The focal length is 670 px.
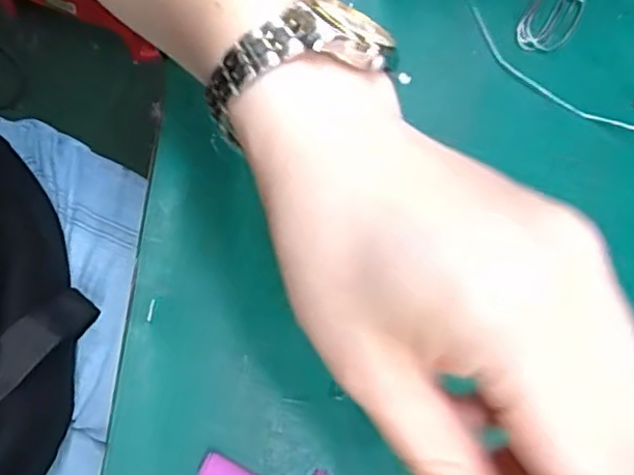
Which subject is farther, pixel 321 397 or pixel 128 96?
pixel 128 96

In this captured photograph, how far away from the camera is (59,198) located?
43.8 cm

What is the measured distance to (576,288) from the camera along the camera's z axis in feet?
0.529

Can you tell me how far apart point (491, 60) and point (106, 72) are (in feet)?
3.228

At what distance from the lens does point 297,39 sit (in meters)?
0.189

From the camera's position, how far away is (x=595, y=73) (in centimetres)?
33.8

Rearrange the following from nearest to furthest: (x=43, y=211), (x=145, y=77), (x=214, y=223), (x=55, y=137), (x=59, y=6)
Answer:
(x=214, y=223)
(x=43, y=211)
(x=55, y=137)
(x=59, y=6)
(x=145, y=77)

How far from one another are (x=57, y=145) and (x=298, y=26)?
33.4cm

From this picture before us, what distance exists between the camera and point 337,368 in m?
0.175

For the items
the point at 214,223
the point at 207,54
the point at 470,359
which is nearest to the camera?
the point at 470,359

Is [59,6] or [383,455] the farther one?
[59,6]

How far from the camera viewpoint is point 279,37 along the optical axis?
19.0cm

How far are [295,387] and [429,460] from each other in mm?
118

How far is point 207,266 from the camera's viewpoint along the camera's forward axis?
0.296 metres

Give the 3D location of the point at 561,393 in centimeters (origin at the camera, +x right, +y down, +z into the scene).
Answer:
(5.1, 3.3, 15.3)

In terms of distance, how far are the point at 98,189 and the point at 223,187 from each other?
0.185 meters

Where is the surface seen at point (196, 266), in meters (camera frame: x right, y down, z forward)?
(-0.054, 0.013, 0.295)

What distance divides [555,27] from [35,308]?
310mm

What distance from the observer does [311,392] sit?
0.945ft

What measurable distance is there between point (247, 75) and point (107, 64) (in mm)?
1084

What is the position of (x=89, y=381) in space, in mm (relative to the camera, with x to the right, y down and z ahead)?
(-148, 94, 424)

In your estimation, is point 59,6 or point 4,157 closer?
point 4,157

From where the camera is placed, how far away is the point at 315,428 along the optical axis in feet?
0.929
